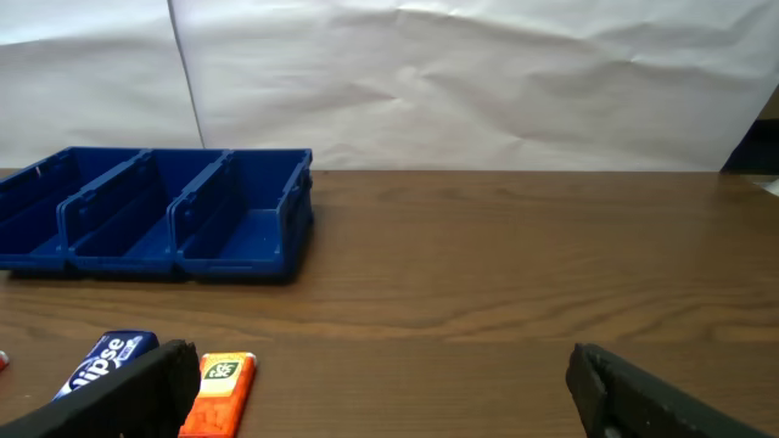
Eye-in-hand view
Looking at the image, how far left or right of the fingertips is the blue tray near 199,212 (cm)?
left by 21.5 centimetres
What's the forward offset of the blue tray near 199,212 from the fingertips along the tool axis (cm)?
26.7 centimetres
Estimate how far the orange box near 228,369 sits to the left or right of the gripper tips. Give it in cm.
left by 12.2 centimetres
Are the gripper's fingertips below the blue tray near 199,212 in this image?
yes
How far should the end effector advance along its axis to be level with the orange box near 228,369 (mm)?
102 millimetres
